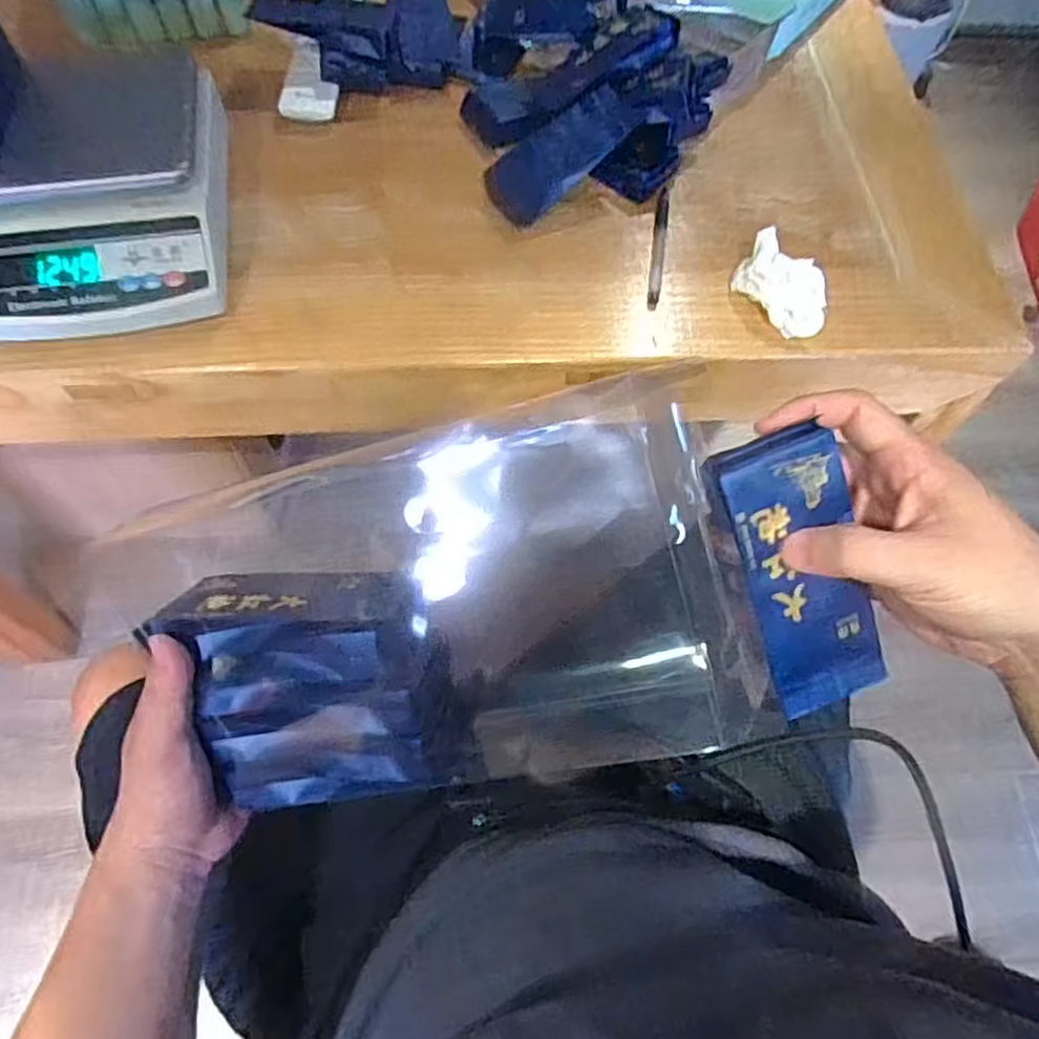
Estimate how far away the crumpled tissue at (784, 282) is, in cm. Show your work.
Edge pixels: (746, 257), (824, 327)
Actual size ≈ 8.4 cm
Size in pixels = √((824 − 746)² + (327 − 257)²) = 105 px
Focal length ≈ 750 px
Depth = focal length × actual size / size in pixels = 750 × 8.4 / 105 = 60.0 cm
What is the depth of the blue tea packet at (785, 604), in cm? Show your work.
Edge pixels: (758, 437), (845, 700)
Actual size ≈ 12.8 cm
Size in pixels = √((845 − 758)² + (700 − 437)²) = 277 px
Depth = focal length × actual size / size in pixels = 750 × 12.8 / 277 = 34.7 cm
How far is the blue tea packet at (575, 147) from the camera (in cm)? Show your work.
Edge pixels: (497, 210), (621, 96)
Actual size ≈ 14.3 cm
Size in pixels = √((621 − 497)² + (210 − 96)²) = 168 px
Depth = focal length × actual size / size in pixels = 750 × 14.3 / 168 = 63.8 cm
